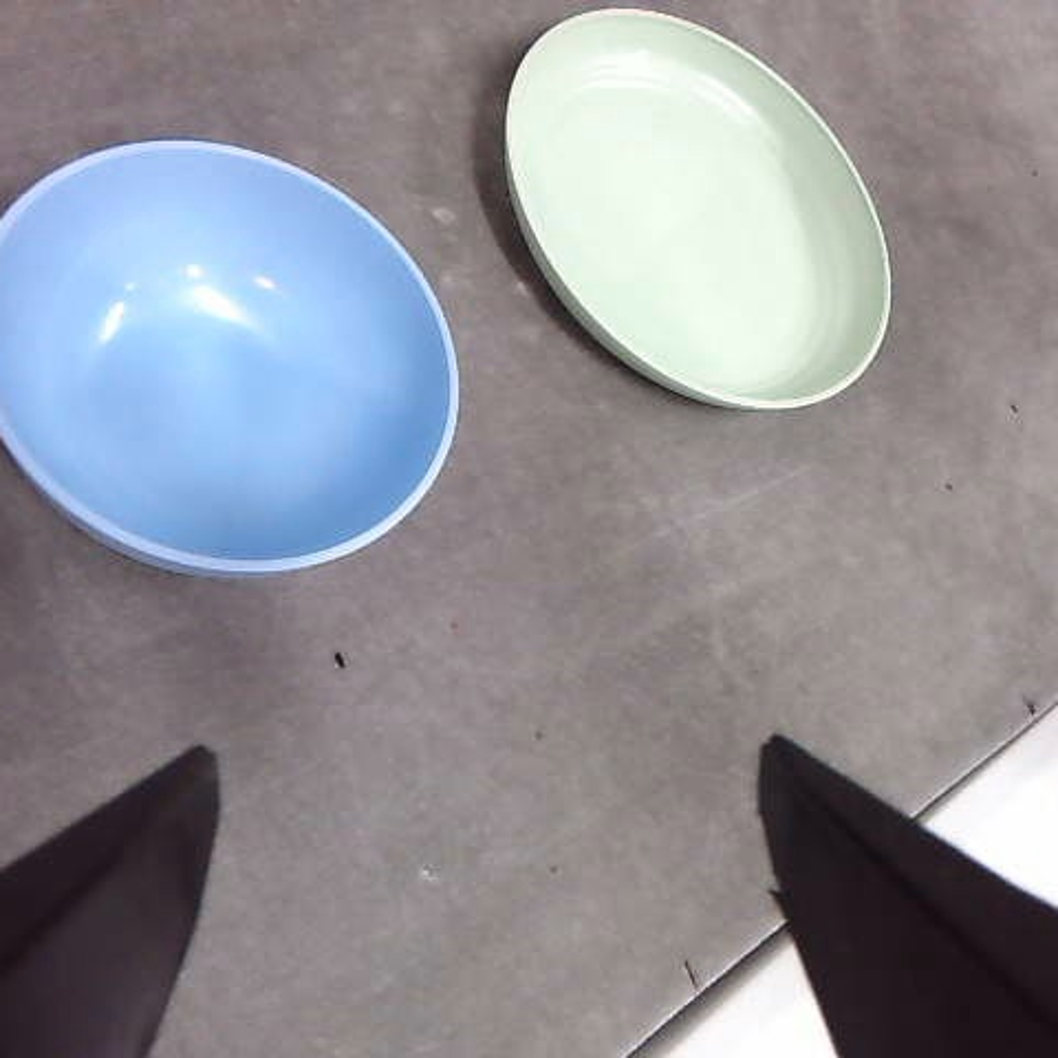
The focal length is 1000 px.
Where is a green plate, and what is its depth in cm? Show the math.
Pixel: (699, 219)
Opposite edges: (530, 49), (857, 376)
Span in pixels = √((857 − 530)² + (376 − 49)²) = 462 px
Real span ≈ 20.0 cm
Distance from the camera = focal length × real span ÷ span in pixels = 1000 × 20.0 ÷ 462 = 43.3 cm
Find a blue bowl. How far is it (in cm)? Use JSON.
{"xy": [208, 351], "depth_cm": 33.5}
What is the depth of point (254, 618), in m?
0.320
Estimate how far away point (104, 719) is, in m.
0.290
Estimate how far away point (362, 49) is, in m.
0.417
